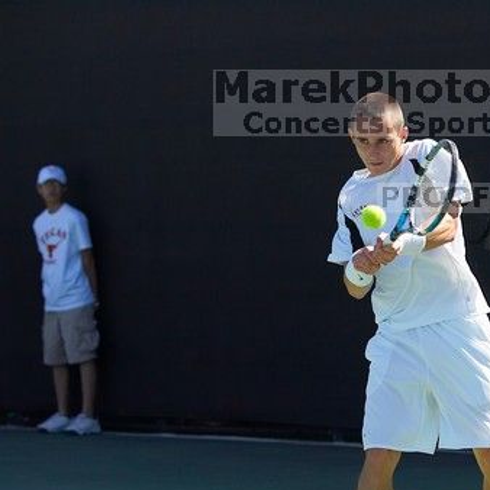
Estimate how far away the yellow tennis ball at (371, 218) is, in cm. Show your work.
Edges: (359, 217), (386, 217)
True size ≈ 8.2 cm
Size in the image = 386 - 359 = 27 px
Focal length ≈ 3220 px
Depth = focal length × true size / size in the image = 3220 × 8.2 / 27 = 977.9 cm
